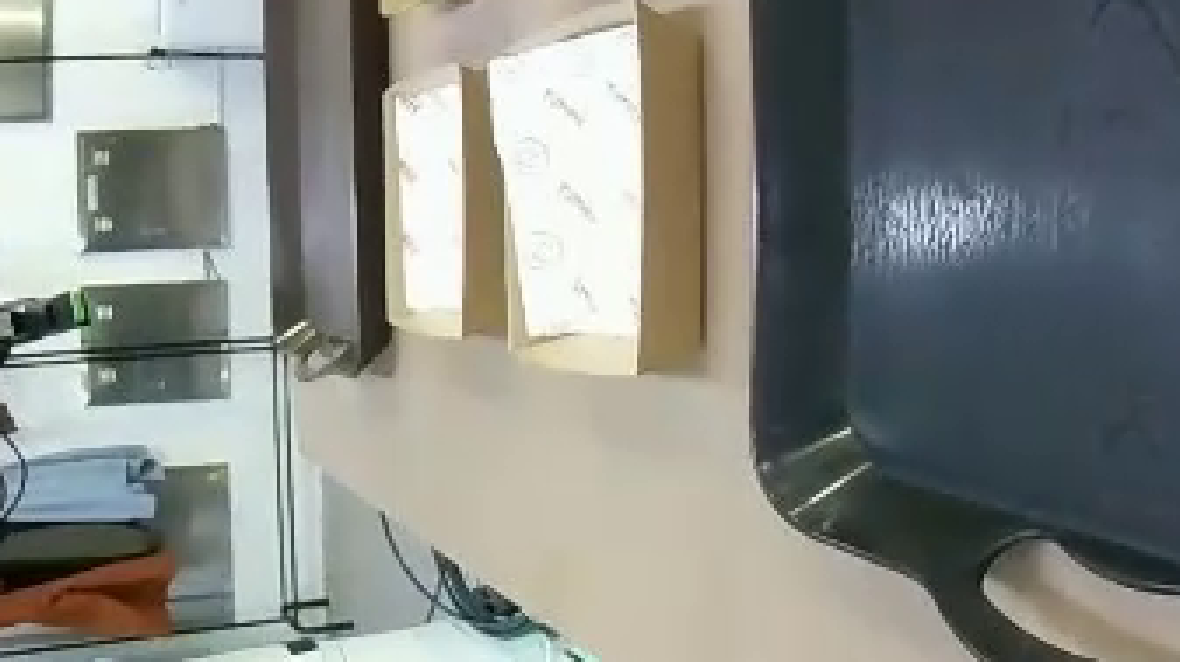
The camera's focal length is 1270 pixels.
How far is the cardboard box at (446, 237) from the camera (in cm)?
71.0
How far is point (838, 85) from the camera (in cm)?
36.9
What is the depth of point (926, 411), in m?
0.354
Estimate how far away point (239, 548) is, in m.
4.539
